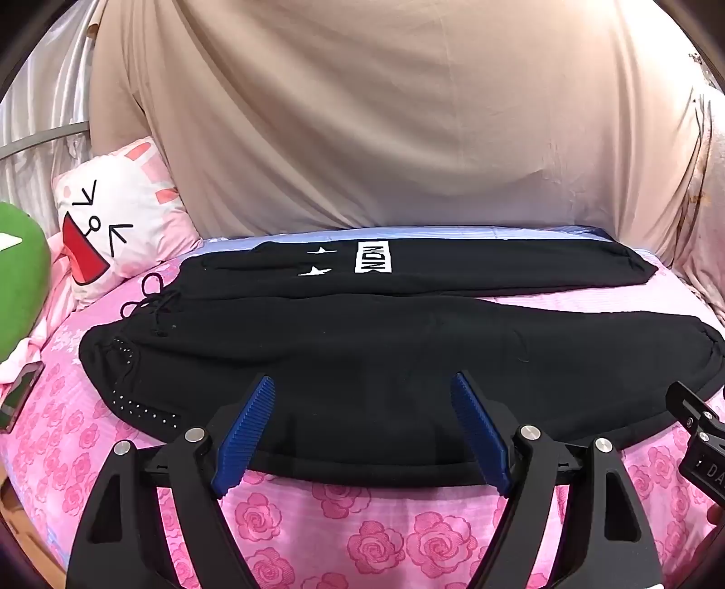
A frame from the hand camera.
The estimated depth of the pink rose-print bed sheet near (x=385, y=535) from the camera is 11 cm.
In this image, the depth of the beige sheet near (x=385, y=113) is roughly 36 cm.
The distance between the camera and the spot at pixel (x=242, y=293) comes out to 33 cm.
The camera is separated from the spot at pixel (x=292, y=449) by 16 cm.
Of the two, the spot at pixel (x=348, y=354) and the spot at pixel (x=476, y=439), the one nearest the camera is the spot at pixel (x=476, y=439).
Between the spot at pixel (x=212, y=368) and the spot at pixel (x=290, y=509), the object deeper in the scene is the spot at pixel (x=212, y=368).
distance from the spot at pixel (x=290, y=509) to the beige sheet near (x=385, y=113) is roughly 49 cm
